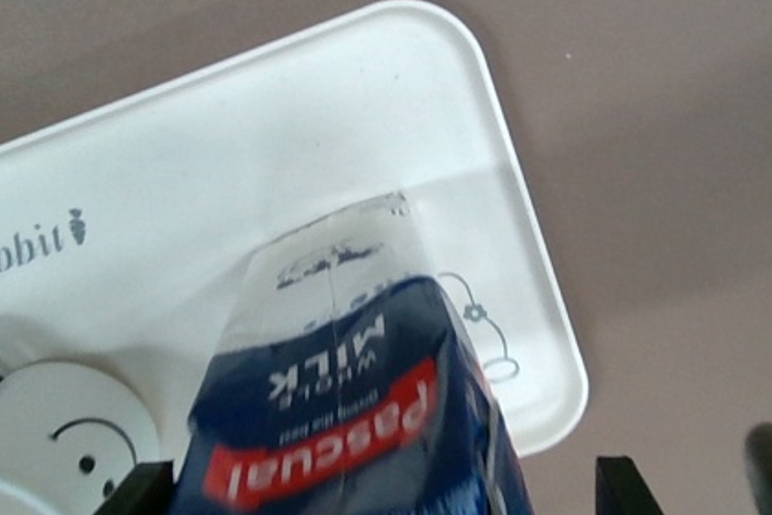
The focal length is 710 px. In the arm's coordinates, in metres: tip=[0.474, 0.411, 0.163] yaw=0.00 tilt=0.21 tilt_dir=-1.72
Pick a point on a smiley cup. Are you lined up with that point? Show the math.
Smiley cup: at (6, 473)
Going straight down, the gripper lands at: (414, 237)
Error right in the picture: about -0.148 m
Error up in the picture: about -0.064 m
Picture right, in the arm's axes = (cos(yaw), sin(yaw)) = (cos(0.00), sin(0.00)) = (1.000, 0.000)
Picture up, in the arm's axes = (-sin(yaw), cos(yaw)) = (0.000, 1.000)
Move = error right * picture right + error up * picture up = -0.148 * (1.000, 0.000) + (-0.064) * (0.000, 1.000) = (-0.148, -0.064) m
New position = tip + move = (0.474, 0.411) + (-0.148, -0.064) = (0.326, 0.347) m
Distance to move = sqrt((-0.148)^2 + (-0.064)^2) = 0.161 m
Lined up (within 0.02 m)? 0.161 >= 0.02, so no
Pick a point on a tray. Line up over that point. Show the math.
Tray: at (300, 155)
Going straight down, the gripper lands at: (414, 237)
Error right in the picture: about -0.048 m
Error up in the picture: about 0.034 m
Picture right, in the arm's axes = (cos(yaw), sin(yaw)) = (cos(0.00), sin(0.00)) = (1.000, 0.000)
Picture up, in the arm's axes = (-sin(yaw), cos(yaw)) = (0.000, 1.000)
Move = error right * picture right + error up * picture up = -0.048 * (1.000, 0.000) + 0.034 * (0.000, 1.000) = (-0.048, 0.034) m
New position = tip + move = (0.474, 0.411) + (-0.048, 0.034) = (0.426, 0.445) m
Distance to move = sqrt((-0.048)^2 + 0.034^2) = 0.059 m
Lined up already (within 0.02 m)? 0.059 >= 0.02, so no
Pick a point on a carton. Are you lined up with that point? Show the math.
Carton: at (357, 411)
Going straight down, the gripper lands at: (414, 237)
Error right in the picture: about -0.003 m
Error up in the picture: about 0.027 m (measured parallel to the ground, though from here the point appears below the landing spot)
Picture right, in the arm's axes = (cos(yaw), sin(yaw)) = (cos(0.00), sin(0.00)) = (1.000, 0.000)
Picture up, in the arm's axes = (-sin(yaw), cos(yaw)) = (0.000, 1.000)
Move = error right * picture right + error up * picture up = -0.003 * (1.000, 0.000) + 0.027 * (0.000, 1.000) = (-0.003, 0.027) m
New position = tip + move = (0.474, 0.411) + (-0.003, 0.027) = (0.471, 0.438) m
Distance to move = sqrt((-0.003)^2 + 0.027^2) = 0.027 m
Lined up (within 0.02 m)? 0.027 >= 0.02, so no
